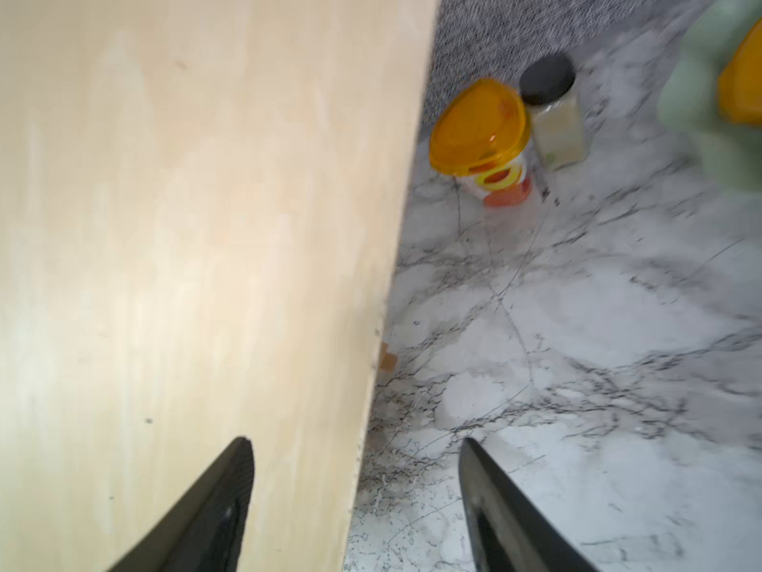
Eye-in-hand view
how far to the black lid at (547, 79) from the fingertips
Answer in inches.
13.1 inches
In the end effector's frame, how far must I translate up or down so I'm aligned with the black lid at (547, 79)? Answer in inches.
up 4.3 inches
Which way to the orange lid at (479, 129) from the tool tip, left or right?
right
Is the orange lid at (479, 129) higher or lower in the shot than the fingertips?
higher
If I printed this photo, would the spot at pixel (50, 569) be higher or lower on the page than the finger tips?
lower
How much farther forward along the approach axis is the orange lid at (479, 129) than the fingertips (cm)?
27.0 centimeters
